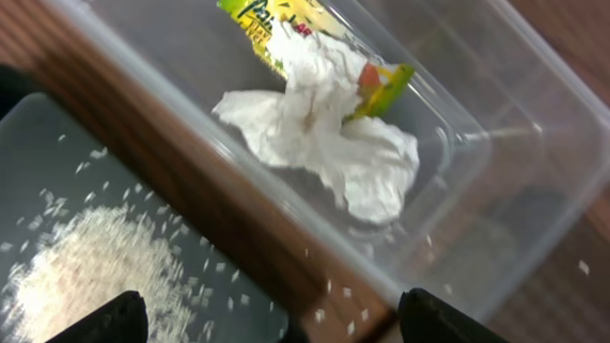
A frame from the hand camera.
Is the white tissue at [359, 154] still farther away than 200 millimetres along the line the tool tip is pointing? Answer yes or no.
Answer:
No
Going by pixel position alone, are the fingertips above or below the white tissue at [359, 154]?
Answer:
Below
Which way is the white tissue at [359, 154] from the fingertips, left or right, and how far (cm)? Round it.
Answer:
Right 6 centimetres
